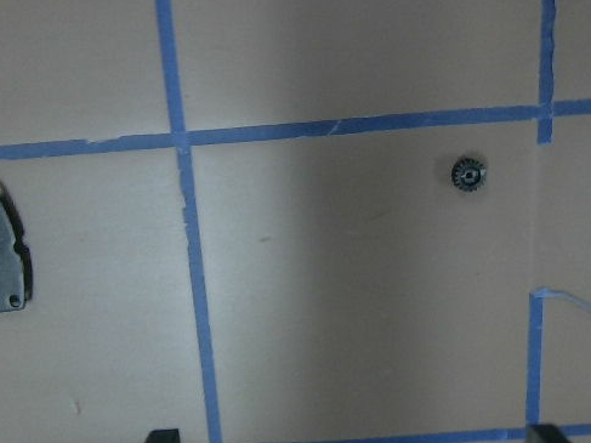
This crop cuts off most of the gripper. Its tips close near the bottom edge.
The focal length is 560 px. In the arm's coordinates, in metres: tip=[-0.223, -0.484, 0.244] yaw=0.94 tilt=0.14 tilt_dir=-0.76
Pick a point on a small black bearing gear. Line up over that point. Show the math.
Small black bearing gear: pixel (467, 174)
Where the gripper would land: (329, 235)
Offset right in the picture ≈ 0.093 m
Offset up in the picture ≈ 0.043 m
Picture right, in the arm's axes = (cos(yaw), sin(yaw)) = (cos(0.94), sin(0.94)) = (0.590, 0.808)
Picture up, in the arm's axes = (-sin(yaw), cos(yaw)) = (-0.808, 0.590)
Move = offset right × picture right + offset up × picture up = 0.093 × (0.590, 0.808) + 0.043 × (-0.808, 0.590) = (0.020, 0.101) m
Target = tip + move = (-0.223, -0.484) + (0.020, 0.101) = (-0.203, -0.383) m
Length of the move = √(0.020² + 0.101²) = 0.103 m
Lined up before moving (within 0.02 m)? 0.103 ≥ 0.02, so no
